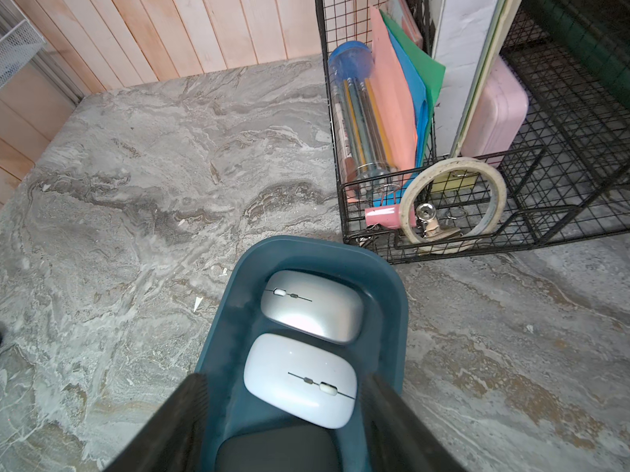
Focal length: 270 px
Q: The white mouse seen at 297,376 sideways from the fingers: how far, in m?
A: 0.009 metres to the right
Q: How far forward along the approach axis does the white mouse seen at 297,376 sit relative to the gripper's fingertips, in m?
A: 0.103 metres
